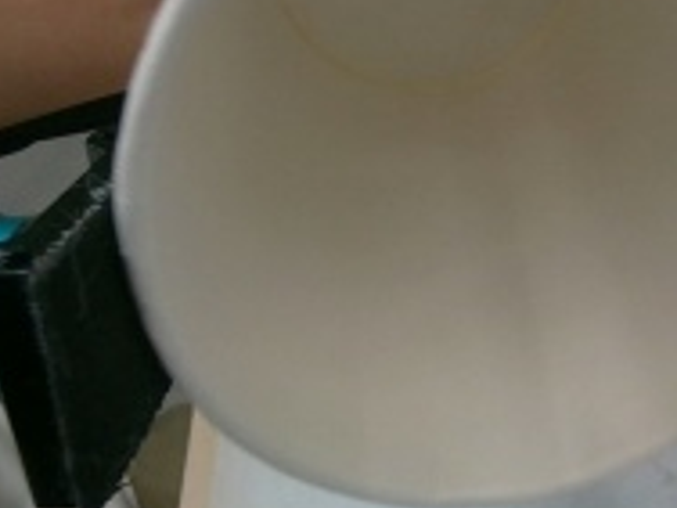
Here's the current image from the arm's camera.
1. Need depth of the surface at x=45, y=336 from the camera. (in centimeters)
Approx. 7.1 centimeters
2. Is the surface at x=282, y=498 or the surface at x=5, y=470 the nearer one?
The surface at x=282, y=498
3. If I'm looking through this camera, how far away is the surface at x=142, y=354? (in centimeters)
Approx. 8.4 centimeters
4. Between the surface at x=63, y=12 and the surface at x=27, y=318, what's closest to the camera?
The surface at x=27, y=318
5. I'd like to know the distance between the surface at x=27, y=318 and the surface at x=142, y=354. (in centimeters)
Approx. 1.5 centimeters
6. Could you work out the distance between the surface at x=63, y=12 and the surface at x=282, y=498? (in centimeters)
Approx. 21.3 centimeters
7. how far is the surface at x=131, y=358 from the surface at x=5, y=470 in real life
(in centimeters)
Approx. 27.6 centimeters
